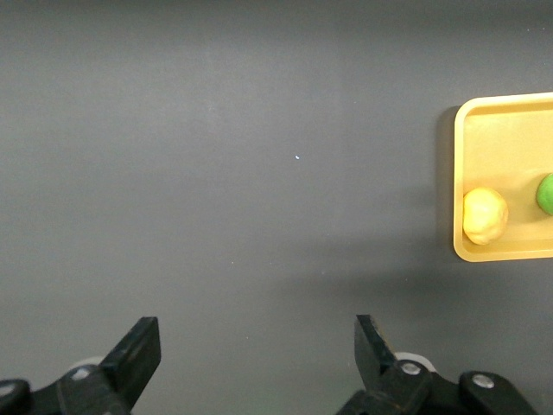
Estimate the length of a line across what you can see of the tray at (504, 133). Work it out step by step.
Real span ≈ 26.3 cm
Edges: (503, 97), (503, 259)
Apparent span = 259 - 97 = 162 px
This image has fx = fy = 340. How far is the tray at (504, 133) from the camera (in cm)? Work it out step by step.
Depth = focal length × real span / apparent span = 340 × 26.3 / 162 = 55.2 cm
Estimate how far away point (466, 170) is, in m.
0.56
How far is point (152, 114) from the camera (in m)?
0.56
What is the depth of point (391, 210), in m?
0.57
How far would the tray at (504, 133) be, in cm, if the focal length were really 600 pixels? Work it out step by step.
Depth = focal length × real span / apparent span = 600 × 26.3 / 162 = 97.4 cm
